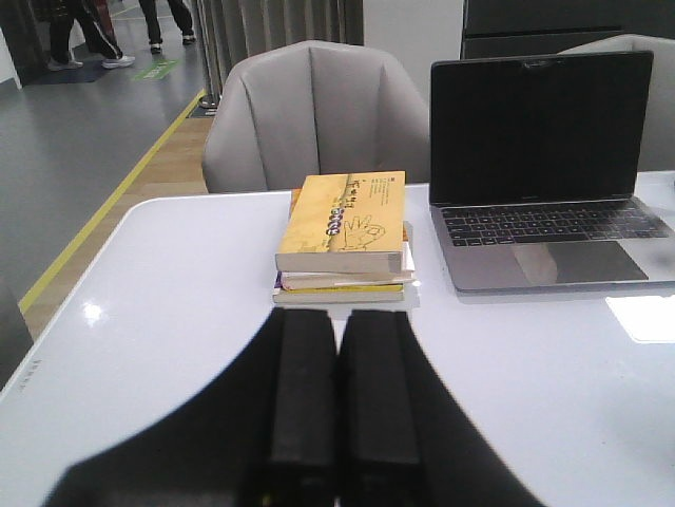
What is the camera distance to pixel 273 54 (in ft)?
3.566

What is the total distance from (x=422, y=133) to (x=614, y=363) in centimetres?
62.4

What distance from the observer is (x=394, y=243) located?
1.915ft

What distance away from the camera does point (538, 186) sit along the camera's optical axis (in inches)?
30.32

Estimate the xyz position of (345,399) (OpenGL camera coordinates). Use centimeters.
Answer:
(0.1, -2.7, -8.4)

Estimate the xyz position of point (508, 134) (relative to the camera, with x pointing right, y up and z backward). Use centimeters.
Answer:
(24.4, 13.6, -74.3)

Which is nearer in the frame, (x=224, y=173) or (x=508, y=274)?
(x=508, y=274)

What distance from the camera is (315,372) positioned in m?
0.091

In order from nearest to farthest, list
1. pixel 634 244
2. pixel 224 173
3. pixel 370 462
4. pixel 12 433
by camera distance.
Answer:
pixel 370 462, pixel 12 433, pixel 634 244, pixel 224 173

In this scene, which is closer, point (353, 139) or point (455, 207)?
point (455, 207)

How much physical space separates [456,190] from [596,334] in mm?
301

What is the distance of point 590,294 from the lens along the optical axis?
59.5 centimetres

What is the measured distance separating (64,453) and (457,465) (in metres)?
0.485

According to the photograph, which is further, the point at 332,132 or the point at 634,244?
the point at 332,132

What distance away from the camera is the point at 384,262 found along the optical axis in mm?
581

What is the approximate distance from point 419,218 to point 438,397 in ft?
2.267

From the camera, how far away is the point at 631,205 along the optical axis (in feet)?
2.451

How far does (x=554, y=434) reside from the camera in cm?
44.1

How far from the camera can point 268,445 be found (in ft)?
0.239

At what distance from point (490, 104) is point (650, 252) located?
0.916 feet

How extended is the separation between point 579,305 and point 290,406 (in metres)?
0.573

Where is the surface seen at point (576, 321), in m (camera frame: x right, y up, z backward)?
(0.255, -0.098, -0.559)

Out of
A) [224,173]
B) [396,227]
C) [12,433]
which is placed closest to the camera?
[12,433]
